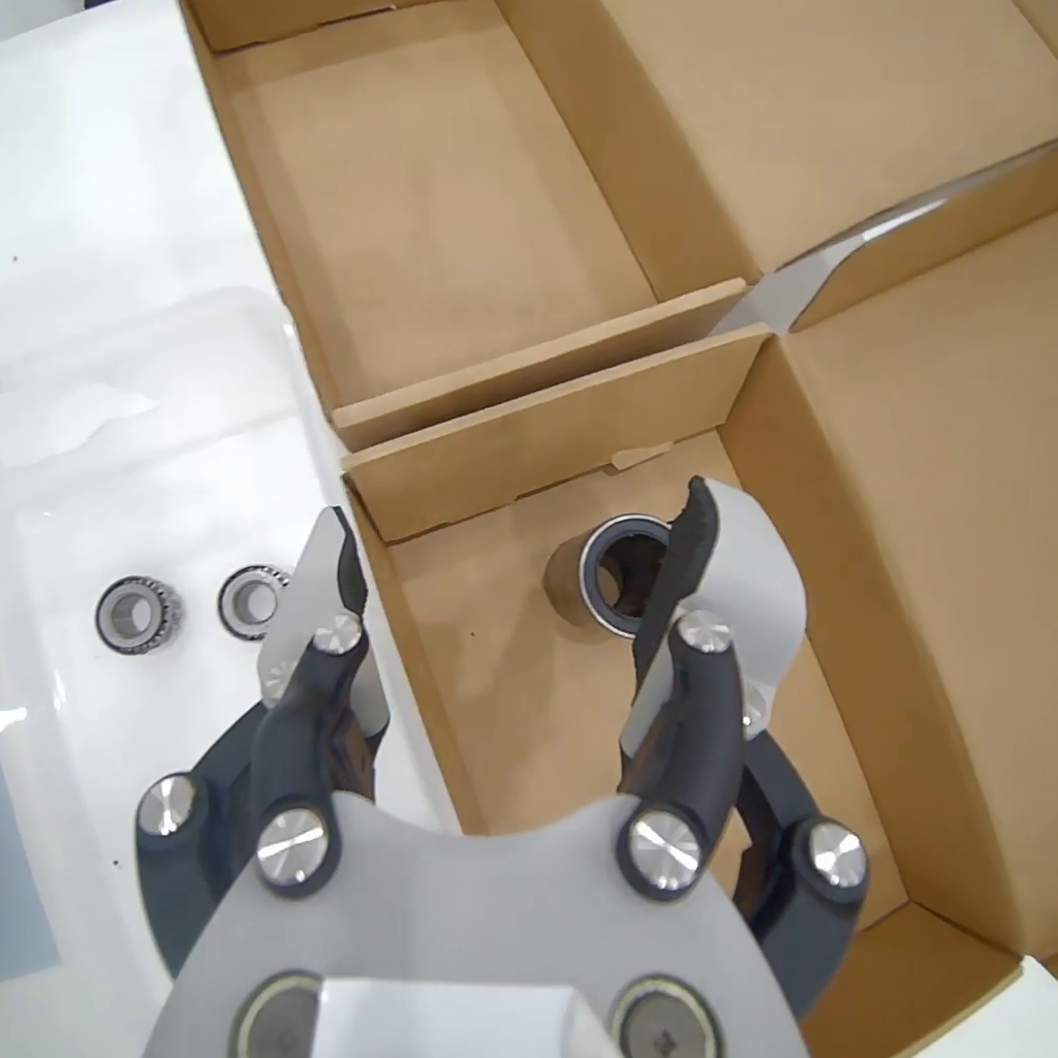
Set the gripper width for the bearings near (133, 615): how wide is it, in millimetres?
I'd say 39 millimetres.
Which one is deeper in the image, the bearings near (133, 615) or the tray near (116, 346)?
The bearings, by depth.
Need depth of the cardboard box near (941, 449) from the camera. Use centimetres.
19.7 centimetres from the camera.
